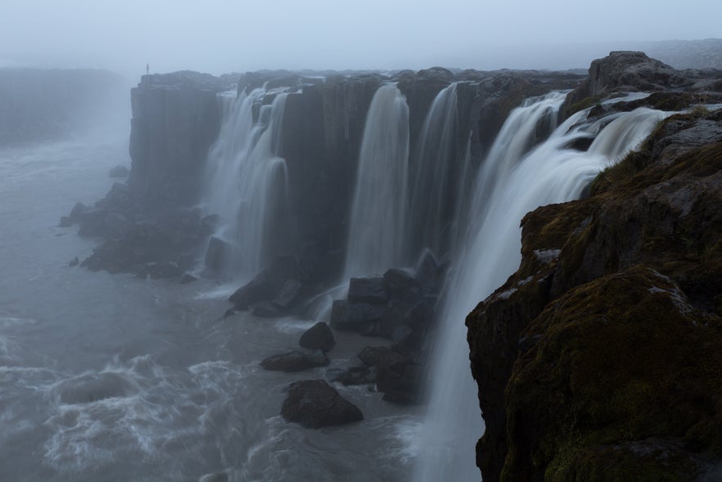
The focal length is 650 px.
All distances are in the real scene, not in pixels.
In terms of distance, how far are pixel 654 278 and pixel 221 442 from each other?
16859 mm

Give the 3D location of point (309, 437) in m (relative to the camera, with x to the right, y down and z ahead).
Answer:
(-1.56, 5.92, 19.75)

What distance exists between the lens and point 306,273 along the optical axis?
3406 cm

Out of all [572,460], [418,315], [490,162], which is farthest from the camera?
[418,315]

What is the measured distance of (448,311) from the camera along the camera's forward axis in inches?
757

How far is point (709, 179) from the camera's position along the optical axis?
6.69m

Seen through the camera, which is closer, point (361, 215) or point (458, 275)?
point (458, 275)

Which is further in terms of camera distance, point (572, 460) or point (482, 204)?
point (482, 204)

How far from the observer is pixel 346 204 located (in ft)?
118

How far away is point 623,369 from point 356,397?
708 inches

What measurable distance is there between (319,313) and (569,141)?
17674mm

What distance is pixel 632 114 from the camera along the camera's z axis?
46.3 feet

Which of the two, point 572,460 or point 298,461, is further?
point 298,461

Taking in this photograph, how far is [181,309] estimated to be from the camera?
105 feet

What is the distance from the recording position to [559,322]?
5739 mm

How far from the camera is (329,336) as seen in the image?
2641cm

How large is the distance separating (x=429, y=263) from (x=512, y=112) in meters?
9.60

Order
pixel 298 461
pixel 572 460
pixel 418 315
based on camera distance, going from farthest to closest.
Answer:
pixel 418 315
pixel 298 461
pixel 572 460

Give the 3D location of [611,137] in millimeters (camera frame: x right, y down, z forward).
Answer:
(5331, -2194, 13913)

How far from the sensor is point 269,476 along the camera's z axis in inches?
703

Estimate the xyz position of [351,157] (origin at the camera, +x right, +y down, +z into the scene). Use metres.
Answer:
(-0.49, -4.47, 35.06)

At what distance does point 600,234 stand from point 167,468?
1520 cm

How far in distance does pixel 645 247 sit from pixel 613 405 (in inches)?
90.9
